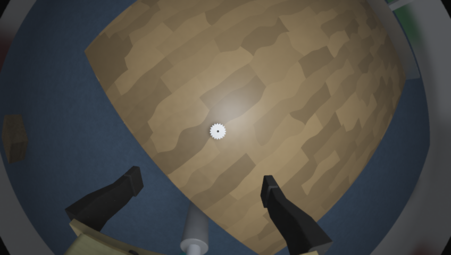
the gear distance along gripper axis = 23.8 cm
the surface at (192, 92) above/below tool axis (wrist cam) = up 7.2 cm
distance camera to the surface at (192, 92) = 36.5 cm
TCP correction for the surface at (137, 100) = left 20.6 cm and up 6.0 cm
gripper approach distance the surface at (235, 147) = 25.5 cm
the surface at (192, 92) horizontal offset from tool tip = left 6.0 cm
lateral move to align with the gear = right 0.7 cm
